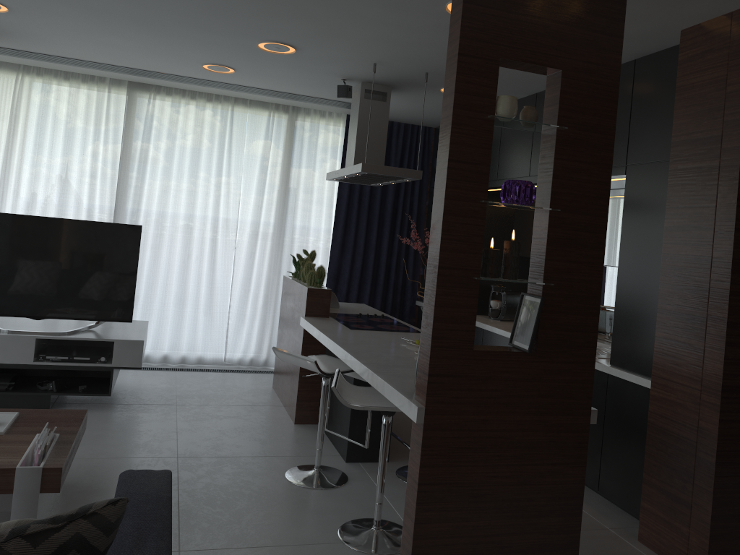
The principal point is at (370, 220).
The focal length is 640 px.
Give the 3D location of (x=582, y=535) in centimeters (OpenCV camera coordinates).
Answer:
(105, 155, 315)

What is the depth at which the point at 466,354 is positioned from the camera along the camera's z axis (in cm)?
241

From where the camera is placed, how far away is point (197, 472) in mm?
3469

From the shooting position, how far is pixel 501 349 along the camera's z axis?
249 centimetres

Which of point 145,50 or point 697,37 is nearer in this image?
point 697,37

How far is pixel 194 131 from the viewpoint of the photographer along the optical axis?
19.6ft

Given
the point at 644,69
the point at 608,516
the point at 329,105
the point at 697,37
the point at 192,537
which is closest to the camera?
the point at 192,537

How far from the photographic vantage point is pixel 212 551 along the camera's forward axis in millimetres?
2663

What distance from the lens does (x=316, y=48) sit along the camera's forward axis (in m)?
4.14

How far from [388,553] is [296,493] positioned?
28.5 inches

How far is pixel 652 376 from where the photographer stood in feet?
10.4

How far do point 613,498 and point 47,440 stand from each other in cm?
291

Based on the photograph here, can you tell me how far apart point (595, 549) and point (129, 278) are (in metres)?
3.39

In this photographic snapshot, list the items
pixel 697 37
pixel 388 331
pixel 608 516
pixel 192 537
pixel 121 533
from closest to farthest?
pixel 121 533 → pixel 192 537 → pixel 697 37 → pixel 608 516 → pixel 388 331

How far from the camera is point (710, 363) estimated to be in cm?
284

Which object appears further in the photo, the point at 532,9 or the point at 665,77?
the point at 665,77

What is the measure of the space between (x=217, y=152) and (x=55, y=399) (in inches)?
102

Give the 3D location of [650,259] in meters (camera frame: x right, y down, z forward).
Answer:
(1.52, 0.21, 3.46)

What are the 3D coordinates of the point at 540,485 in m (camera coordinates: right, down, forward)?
(0.67, 1.04, 2.51)

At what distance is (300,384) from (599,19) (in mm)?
3097

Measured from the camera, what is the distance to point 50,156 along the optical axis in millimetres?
5635

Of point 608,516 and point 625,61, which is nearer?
point 608,516

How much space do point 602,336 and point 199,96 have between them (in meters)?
4.08
